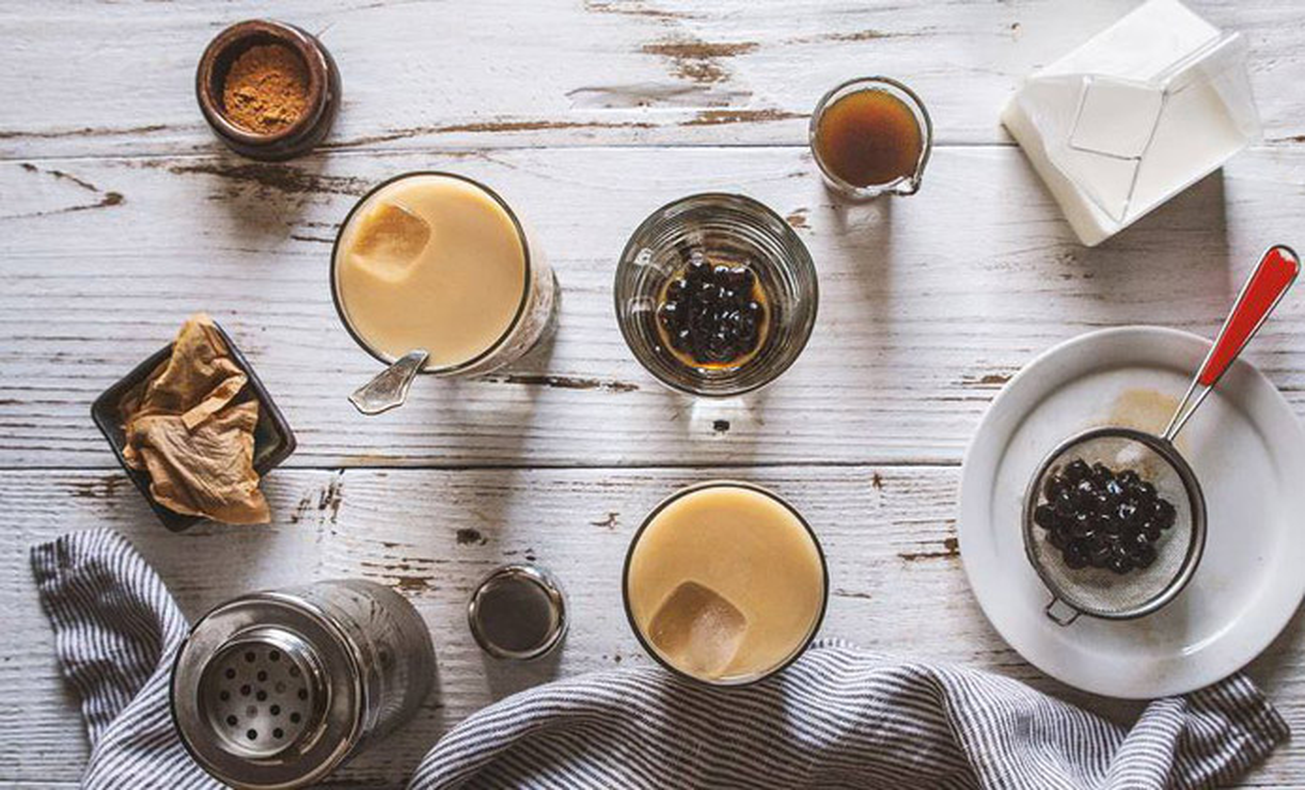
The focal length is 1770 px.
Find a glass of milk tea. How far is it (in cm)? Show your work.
Pixel: (439, 281)
Opposite edges: (337, 236), (550, 328)
Apparent span = √((550 − 337)² + (328 − 236)²) = 232 px
True span ≈ 9.7 cm
Distance = focal length × true span ÷ apparent span = 1770 × 9.7 ÷ 232 = 74.0 cm
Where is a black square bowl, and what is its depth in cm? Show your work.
Pixel: (264, 431)
Opposite edges: (98, 427), (288, 424)
Apparent span = √((288 − 98)² + (427 − 424)²) = 190 px
True span ≈ 8.4 cm
Distance = focal length × true span ÷ apparent span = 1770 × 8.4 ÷ 190 = 78.3 cm
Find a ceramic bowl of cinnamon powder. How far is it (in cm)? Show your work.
Pixel: (267, 89)
Opposite edges: (207, 47), (328, 130)
Apparent span = √((328 − 207)² + (130 − 47)²) = 147 px
True span ≈ 6.6 cm
Distance = focal length × true span ÷ apparent span = 1770 × 6.6 ÷ 147 = 79.5 cm
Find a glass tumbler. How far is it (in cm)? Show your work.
Pixel: (717, 243)
Opposite edges: (625, 251), (813, 326)
Apparent span = √((813 − 625)² + (326 − 251)²) = 202 px
True span ≈ 8.8 cm
Distance = focal length × true span ÷ apparent span = 1770 × 8.8 ÷ 202 = 77.1 cm
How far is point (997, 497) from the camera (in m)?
0.790
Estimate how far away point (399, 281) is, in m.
0.742
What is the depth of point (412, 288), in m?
0.742
